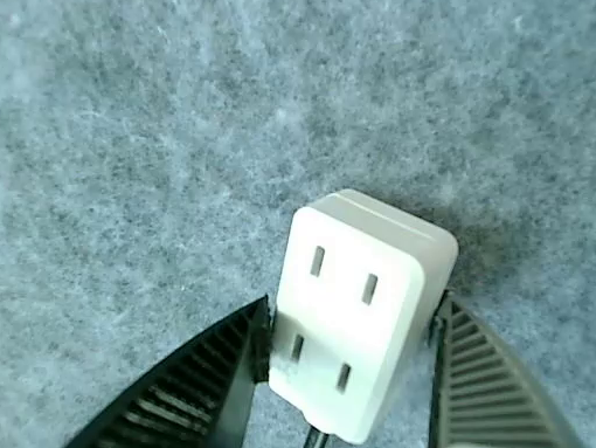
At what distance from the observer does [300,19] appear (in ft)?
0.346

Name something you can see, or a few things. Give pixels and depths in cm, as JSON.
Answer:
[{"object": "white outlet socket", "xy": [359, 315], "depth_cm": 10.7}]

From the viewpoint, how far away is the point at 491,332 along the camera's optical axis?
106 millimetres

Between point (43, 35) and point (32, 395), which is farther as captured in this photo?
point (32, 395)

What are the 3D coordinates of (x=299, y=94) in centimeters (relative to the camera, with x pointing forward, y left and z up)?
(11.1, 0.0, 2.7)

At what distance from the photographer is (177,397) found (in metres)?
0.090

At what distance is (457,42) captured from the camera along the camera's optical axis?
0.105 meters

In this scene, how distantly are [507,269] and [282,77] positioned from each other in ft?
0.224

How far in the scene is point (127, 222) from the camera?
0.126 m

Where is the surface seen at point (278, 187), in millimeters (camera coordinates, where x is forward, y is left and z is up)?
(120, 4, 8)

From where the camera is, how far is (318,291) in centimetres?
11.0

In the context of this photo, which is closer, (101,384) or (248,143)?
(248,143)

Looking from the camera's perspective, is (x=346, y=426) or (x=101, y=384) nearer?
(x=346, y=426)

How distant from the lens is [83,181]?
12.3cm

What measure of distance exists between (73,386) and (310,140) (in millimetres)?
98

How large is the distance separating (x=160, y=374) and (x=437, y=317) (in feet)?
0.195

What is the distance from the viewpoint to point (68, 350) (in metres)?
0.144

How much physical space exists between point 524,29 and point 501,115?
1.7cm
